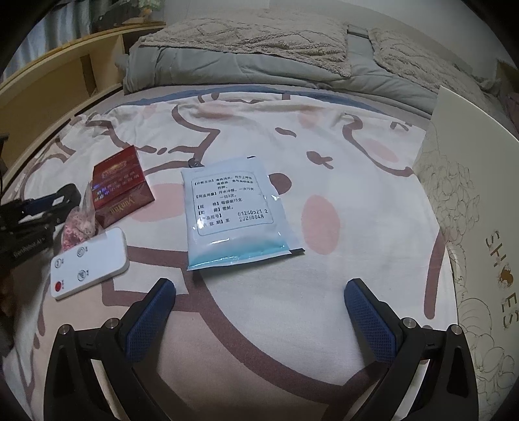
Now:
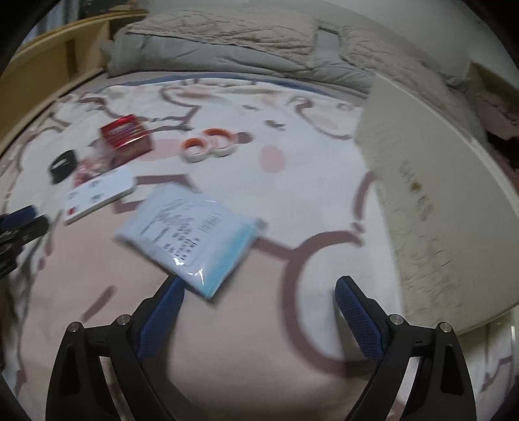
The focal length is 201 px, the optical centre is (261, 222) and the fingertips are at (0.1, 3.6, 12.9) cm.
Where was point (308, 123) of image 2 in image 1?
[363, 153]
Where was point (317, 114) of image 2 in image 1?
[370, 139]
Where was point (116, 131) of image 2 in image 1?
[109, 173]
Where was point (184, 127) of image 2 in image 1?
[195, 164]
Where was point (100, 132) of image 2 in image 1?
[93, 172]
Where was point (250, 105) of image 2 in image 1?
[284, 128]
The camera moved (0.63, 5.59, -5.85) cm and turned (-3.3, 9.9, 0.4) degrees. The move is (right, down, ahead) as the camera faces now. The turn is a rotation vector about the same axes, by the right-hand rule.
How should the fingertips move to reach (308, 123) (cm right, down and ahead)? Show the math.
Same point in image 1: (363, 153)
Lens distortion: too large to triangulate
Depth ≈ 25.5 cm
Right of the camera ≈ 6.8 cm
Down from the camera ≈ -14.2 cm
Offset = (right, down, depth) − fingertips = (6.8, -14.2, 25.5) − (0.1, 3.6, 12.9) = (6.7, -17.8, 12.6) cm
Would the fingertips close on that exact spot? no
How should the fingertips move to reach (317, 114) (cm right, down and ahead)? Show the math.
Same point in image 1: (370, 139)
Lens distortion: too large to triangulate
Depth ≈ 27.6 cm
Right of the camera ≈ 8.9 cm
Down from the camera ≈ -17.2 cm
Offset = (right, down, depth) − fingertips = (8.9, -17.2, 27.6) − (0.1, 3.6, 12.9) = (8.8, -20.8, 14.7) cm
Would the fingertips close on that exact spot? no
